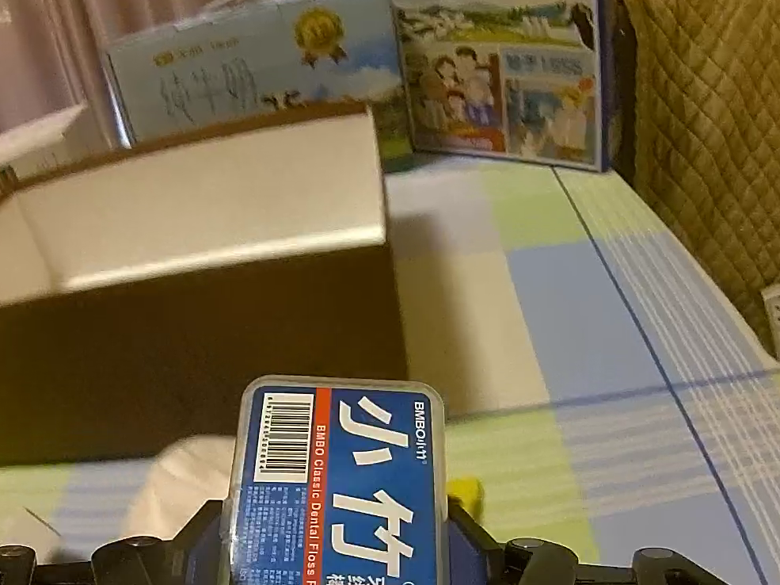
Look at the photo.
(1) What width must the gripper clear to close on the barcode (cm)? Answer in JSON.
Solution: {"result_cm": 1.2}
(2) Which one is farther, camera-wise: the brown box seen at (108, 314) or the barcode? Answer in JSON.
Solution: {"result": "brown box"}
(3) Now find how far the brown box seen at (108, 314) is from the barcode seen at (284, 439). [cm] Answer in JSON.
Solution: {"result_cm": 17.8}
